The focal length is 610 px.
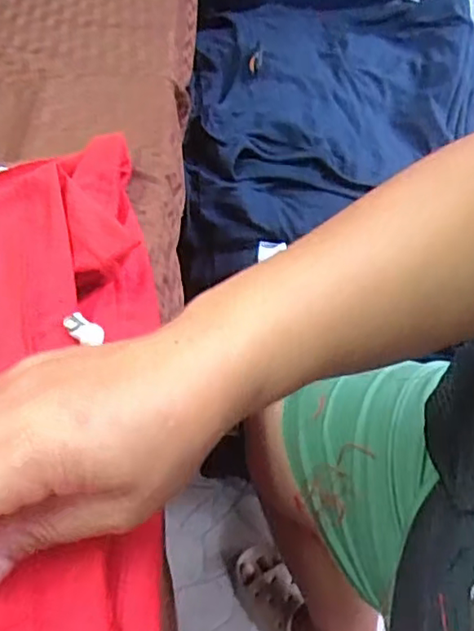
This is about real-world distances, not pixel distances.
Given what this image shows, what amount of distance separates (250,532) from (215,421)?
2.479 ft

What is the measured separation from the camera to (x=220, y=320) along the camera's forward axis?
239 millimetres

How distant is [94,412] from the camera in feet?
0.66

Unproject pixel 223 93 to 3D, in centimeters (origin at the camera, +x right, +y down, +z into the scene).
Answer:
(-1.6, -25.1, 68.7)

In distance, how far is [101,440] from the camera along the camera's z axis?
0.20 meters

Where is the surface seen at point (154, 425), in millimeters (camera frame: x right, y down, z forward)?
(-28, 38, 208)

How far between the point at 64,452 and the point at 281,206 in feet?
1.52

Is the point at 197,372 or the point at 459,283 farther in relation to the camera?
the point at 459,283

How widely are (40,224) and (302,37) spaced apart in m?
0.65

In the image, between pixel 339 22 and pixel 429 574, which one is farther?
pixel 339 22

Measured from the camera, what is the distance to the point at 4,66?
478 mm

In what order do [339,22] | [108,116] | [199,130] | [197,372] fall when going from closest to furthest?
[197,372] → [108,116] → [199,130] → [339,22]

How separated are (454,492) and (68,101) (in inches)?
14.04

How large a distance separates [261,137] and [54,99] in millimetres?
271

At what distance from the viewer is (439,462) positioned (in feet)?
1.17

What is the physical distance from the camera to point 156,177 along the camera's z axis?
391mm

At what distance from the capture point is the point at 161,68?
48.5 cm

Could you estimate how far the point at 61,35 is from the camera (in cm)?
51.8

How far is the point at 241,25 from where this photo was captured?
77.2 centimetres

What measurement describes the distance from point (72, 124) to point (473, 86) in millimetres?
650

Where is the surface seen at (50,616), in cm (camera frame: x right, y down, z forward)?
(-7.0, 11.2, 22.6)

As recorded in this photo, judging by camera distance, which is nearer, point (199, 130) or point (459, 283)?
point (459, 283)

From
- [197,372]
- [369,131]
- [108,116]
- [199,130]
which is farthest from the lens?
[369,131]
